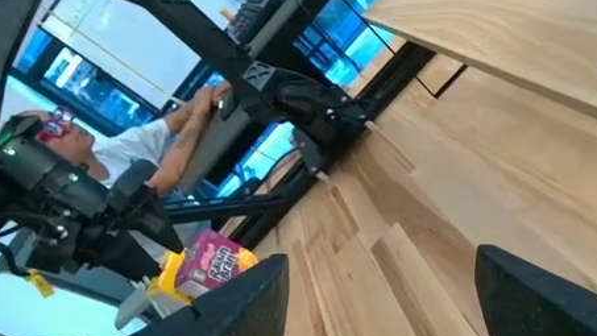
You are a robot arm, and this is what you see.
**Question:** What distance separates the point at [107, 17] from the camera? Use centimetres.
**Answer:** Around 288.2 centimetres.

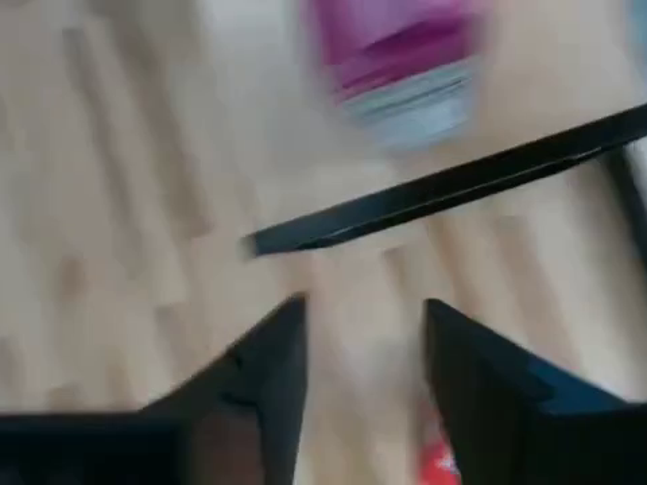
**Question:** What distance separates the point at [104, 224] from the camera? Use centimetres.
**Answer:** Around 41.6 centimetres.

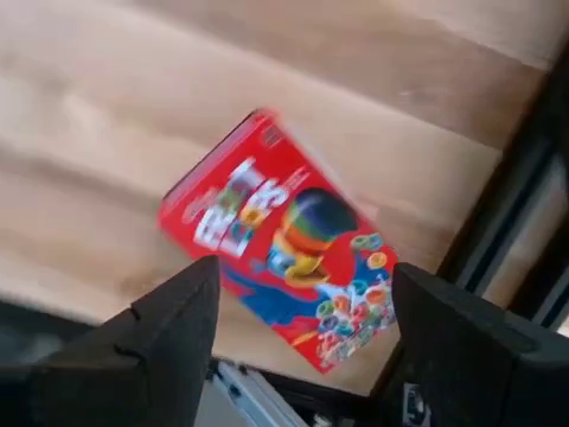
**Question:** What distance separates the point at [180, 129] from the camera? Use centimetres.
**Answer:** Around 20.5 centimetres.

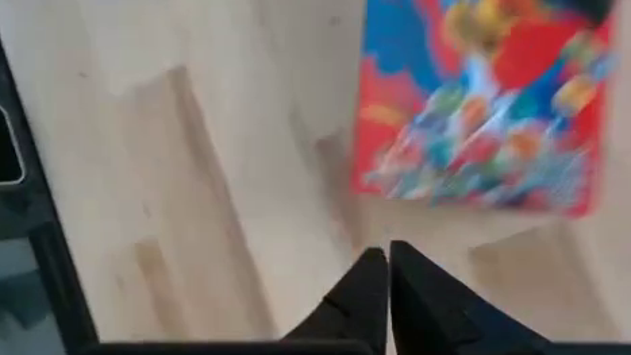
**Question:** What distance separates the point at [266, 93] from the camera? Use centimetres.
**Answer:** Around 19.7 centimetres.

